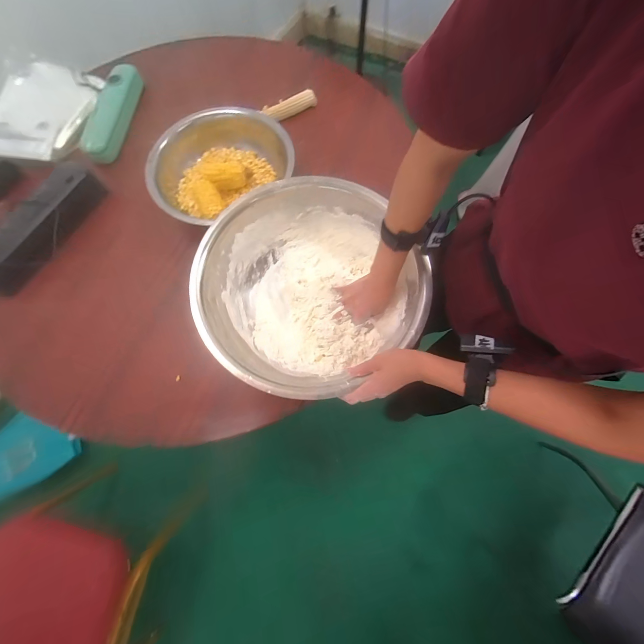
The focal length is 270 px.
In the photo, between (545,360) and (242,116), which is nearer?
(545,360)

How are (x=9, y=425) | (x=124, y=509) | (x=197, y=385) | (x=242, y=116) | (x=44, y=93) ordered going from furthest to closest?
1. (x=9, y=425)
2. (x=124, y=509)
3. (x=44, y=93)
4. (x=242, y=116)
5. (x=197, y=385)

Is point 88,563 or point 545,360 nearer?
point 545,360

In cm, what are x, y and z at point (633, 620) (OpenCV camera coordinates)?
(107.5, 103.1, 94.7)

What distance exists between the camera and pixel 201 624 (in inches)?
55.45

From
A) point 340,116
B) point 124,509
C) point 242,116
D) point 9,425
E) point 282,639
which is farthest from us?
point 282,639

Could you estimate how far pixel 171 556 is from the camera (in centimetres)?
166.0

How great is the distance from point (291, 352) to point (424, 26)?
5.871 feet

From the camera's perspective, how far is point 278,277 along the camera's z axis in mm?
639

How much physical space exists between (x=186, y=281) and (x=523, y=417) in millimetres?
695

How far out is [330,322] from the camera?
0.51 m

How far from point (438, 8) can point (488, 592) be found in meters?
2.64

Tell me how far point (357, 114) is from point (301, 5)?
1337 millimetres

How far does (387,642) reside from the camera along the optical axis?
1.17 metres

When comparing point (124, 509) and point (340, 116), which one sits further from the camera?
point (124, 509)

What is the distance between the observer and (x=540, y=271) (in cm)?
24.5

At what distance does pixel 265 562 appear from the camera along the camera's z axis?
1.67 meters

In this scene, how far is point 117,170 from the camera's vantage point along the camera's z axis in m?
0.74

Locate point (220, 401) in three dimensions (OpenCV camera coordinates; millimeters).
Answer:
(-206, 162, 558)

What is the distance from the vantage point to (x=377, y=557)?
4.777ft

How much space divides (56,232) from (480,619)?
1983 mm

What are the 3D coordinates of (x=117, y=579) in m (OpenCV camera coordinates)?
(-0.556, 0.699, 0.745)

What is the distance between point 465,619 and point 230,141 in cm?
195.5
